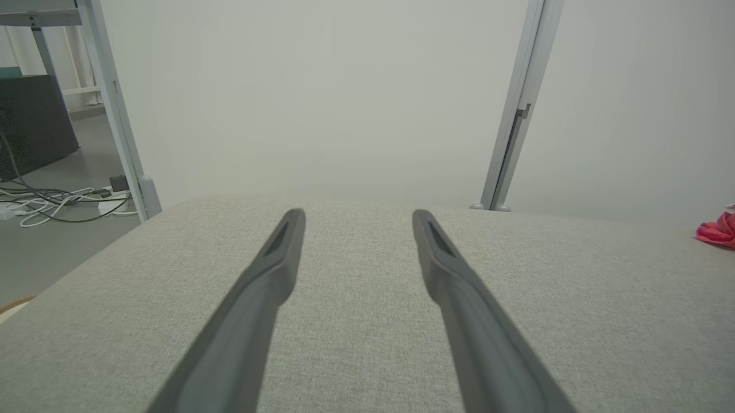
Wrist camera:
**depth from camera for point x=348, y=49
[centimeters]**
62.1

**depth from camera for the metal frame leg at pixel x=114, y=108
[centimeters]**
74.7

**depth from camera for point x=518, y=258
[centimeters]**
32.7

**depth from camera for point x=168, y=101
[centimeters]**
71.0

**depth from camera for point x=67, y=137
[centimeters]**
153.4

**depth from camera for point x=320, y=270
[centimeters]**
29.9

